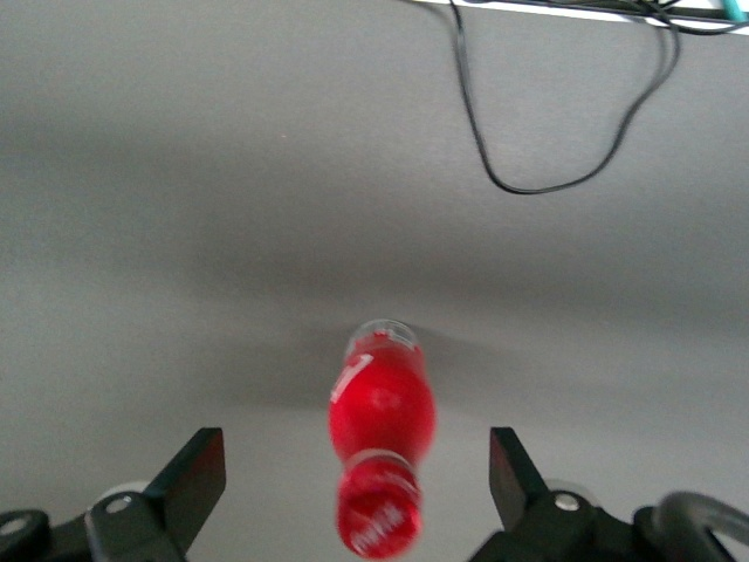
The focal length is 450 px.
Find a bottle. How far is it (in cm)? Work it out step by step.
Pixel: (383, 418)
Edge pixels: (330, 439), (432, 439)
Apparent size = 432 − 330 = 102 px
True size ≈ 4.6 cm
Distance from the camera = focal length × true size ÷ apparent size = 450 × 4.6 ÷ 102 = 20.3 cm
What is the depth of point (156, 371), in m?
0.319
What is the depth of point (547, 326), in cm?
31.5
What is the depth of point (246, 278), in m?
0.311
